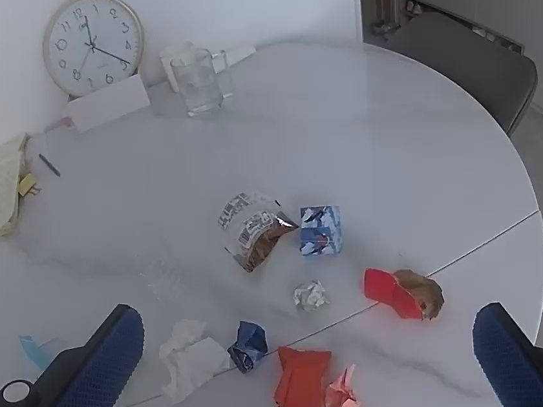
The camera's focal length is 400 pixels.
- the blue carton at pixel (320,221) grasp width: 49 mm.
